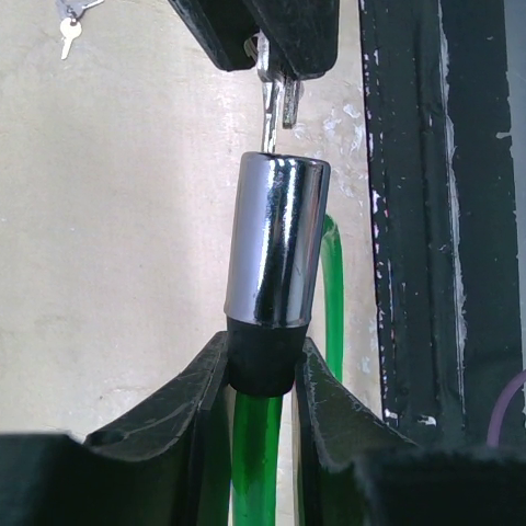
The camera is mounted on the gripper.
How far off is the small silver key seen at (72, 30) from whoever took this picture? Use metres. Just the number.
0.378

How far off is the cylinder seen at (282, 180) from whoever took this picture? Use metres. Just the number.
0.104

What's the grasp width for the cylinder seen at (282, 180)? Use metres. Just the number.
0.021

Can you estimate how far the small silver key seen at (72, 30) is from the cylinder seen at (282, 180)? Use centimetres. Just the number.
36.8

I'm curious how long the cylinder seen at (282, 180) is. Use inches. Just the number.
1.5

